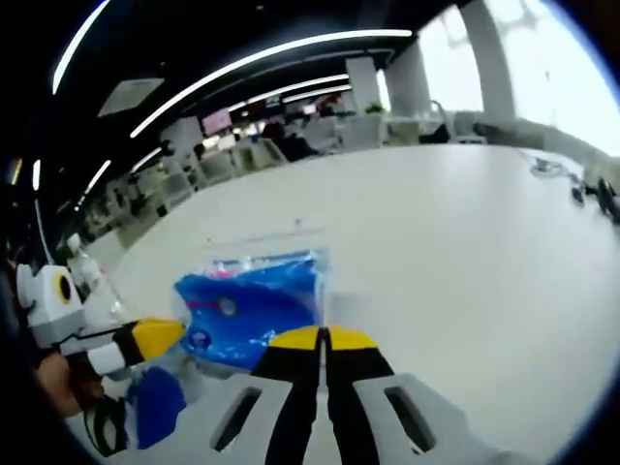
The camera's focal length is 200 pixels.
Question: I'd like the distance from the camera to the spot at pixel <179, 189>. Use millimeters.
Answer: 2364 millimeters

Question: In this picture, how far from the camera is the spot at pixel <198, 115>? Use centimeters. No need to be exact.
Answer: 404 centimeters

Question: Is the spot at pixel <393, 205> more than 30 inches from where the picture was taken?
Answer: No

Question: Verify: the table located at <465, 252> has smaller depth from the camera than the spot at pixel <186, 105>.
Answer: Yes

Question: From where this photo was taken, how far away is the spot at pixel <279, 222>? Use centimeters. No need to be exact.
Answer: 37 centimeters

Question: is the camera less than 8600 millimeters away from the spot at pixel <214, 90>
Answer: Yes

